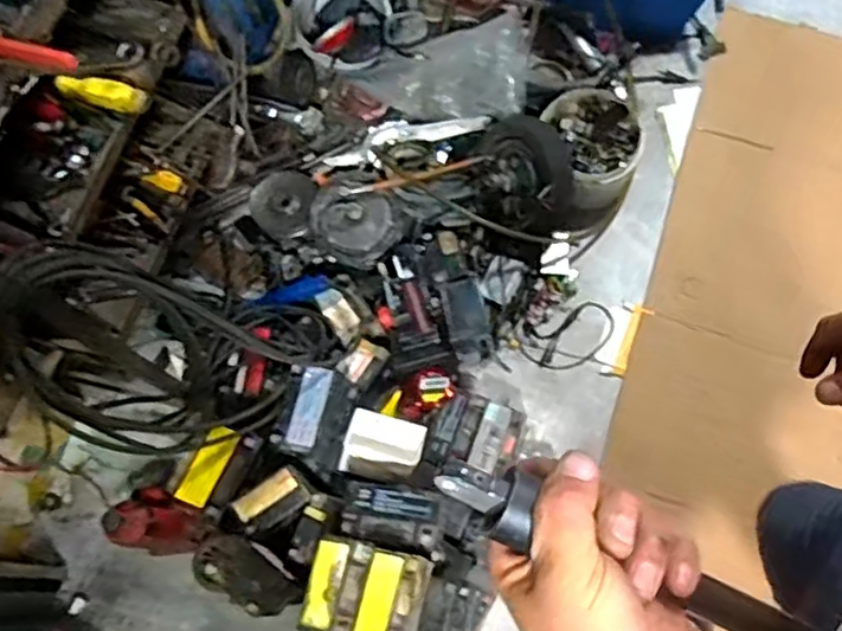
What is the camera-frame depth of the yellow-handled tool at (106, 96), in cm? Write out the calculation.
Opposite edges: (55, 77), (147, 105)
True span across the line of sight: about 12.9 cm
Span in the image = sqrt((147 - 55)^2 + (105 - 77)^2) = 96 px
Focal length: about 740 px
Depth = focal length * true span / span in the image = 740 * 12.9 / 96 = 99.4 cm
